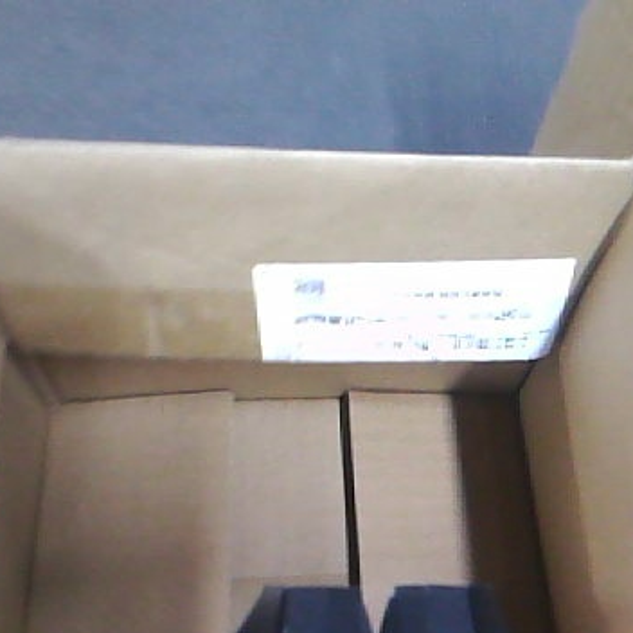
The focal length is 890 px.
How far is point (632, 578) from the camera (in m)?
0.264
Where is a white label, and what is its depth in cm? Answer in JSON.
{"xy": [414, 312], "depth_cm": 29.0}
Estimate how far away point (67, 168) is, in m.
0.233
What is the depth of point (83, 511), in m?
0.328
